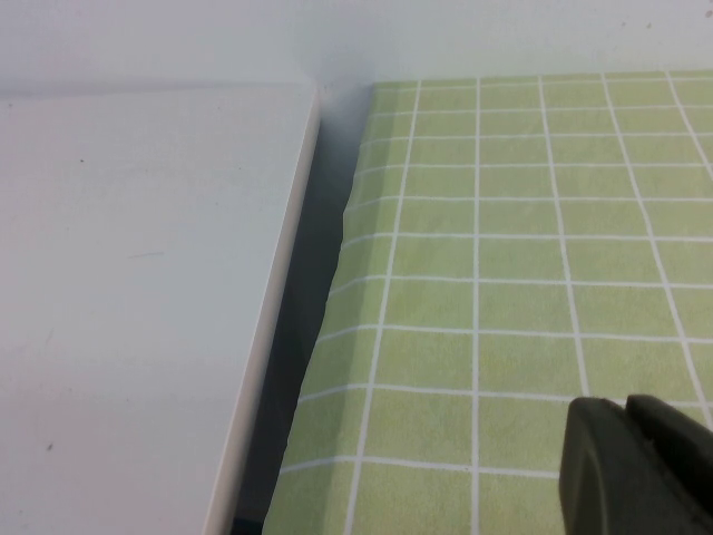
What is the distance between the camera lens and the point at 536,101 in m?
0.525

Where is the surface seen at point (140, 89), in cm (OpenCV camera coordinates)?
(-20.0, -16.6, 61.9)

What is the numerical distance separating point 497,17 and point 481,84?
52 mm

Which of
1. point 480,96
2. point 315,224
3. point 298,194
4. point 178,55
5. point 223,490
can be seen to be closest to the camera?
point 223,490

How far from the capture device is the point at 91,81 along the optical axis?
61.7cm

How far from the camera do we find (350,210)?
44.7cm

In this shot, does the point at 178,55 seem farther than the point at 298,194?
Yes

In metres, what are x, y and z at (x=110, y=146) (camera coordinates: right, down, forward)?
(-0.199, -0.100, 0.541)

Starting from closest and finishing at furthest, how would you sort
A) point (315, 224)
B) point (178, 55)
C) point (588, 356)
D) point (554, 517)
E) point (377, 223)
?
point (554, 517)
point (588, 356)
point (377, 223)
point (178, 55)
point (315, 224)

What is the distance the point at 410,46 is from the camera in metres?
0.558

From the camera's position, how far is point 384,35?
21.82 inches

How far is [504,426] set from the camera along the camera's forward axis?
0.295 metres

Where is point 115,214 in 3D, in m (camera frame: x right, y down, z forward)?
(-0.167, -0.038, 0.462)

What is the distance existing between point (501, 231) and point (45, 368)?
26.7 cm

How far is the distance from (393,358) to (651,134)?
0.889ft

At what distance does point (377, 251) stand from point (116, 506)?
0.196 meters

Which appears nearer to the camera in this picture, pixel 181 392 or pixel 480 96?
pixel 181 392

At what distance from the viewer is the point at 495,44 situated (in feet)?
1.804

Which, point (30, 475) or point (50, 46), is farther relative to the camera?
point (50, 46)

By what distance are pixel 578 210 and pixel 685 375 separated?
135 millimetres

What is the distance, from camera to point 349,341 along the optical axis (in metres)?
0.346

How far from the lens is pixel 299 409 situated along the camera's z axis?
0.318 metres

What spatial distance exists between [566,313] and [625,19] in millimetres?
304
